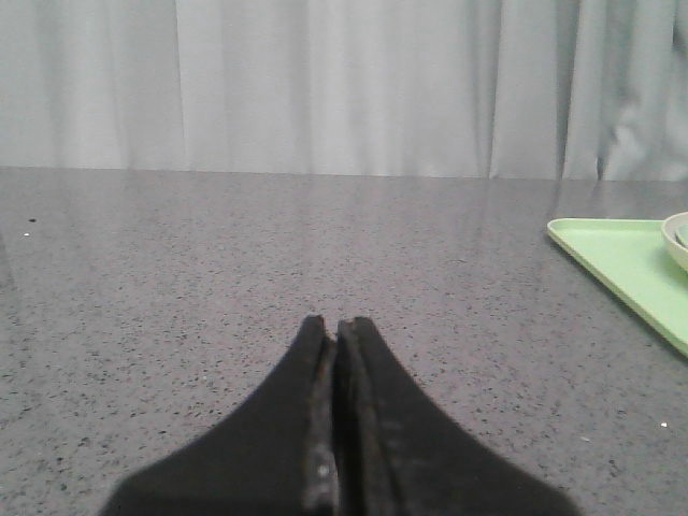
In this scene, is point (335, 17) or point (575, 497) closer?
point (575, 497)

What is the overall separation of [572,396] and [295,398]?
24.3 centimetres

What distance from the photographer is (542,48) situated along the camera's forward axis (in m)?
0.71

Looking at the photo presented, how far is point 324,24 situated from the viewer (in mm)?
709

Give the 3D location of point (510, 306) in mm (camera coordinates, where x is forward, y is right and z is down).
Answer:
(376, 118, 52)

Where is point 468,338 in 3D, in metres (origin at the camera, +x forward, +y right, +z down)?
(0.333, 0.078, 0.065)

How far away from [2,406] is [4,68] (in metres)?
0.63

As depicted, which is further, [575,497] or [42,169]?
[42,169]

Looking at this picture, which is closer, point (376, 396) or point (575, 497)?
point (376, 396)

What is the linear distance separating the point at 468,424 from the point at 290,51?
0.59m

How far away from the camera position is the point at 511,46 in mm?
709

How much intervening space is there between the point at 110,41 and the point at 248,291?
1.643 feet

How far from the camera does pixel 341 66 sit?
726mm

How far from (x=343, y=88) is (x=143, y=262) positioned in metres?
0.41

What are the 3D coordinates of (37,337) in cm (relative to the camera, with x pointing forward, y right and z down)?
(32.4, -18.7, 6.3)

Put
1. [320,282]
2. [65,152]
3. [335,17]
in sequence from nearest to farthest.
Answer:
[320,282] < [335,17] < [65,152]

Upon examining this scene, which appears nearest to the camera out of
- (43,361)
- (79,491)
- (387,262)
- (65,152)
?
(79,491)

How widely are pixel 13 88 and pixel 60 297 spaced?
0.50 m

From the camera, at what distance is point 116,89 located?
73.0 cm

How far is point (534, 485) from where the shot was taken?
0.206 feet

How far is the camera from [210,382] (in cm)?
28.4

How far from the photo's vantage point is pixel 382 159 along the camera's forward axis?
76.9cm

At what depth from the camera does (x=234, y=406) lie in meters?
0.26
